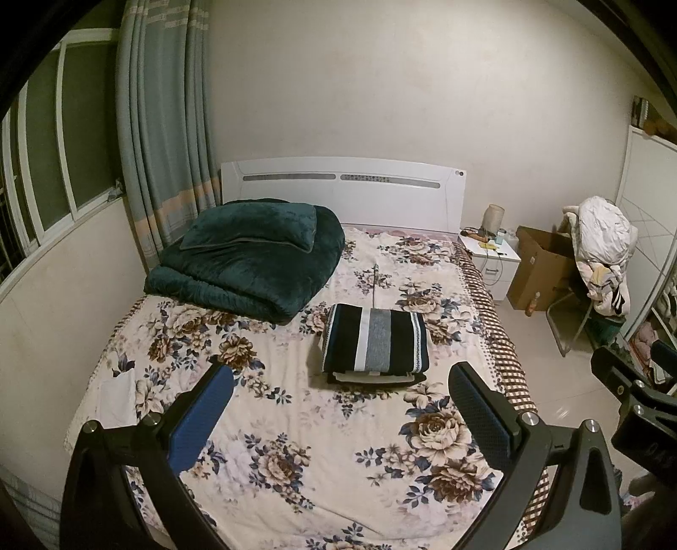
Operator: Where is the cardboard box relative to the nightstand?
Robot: The cardboard box is on the floor just to the right of the white nightstand.
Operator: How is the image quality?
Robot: Slightly grainy, with wide-angle distortion
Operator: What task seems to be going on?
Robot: Folding or tidying fabric items
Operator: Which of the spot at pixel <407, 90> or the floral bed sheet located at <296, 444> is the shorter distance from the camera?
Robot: floral bed sheet located at <296, 444>
